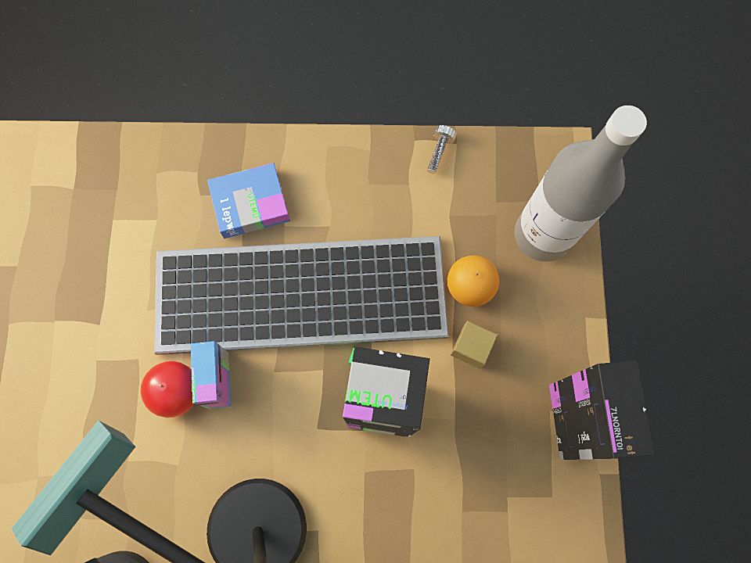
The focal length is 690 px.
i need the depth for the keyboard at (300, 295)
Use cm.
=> About 84.9 centimetres.
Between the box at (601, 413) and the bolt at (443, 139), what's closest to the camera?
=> The box.
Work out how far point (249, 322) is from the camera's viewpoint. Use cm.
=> About 83.6 centimetres.
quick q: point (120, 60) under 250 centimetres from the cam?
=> Yes.
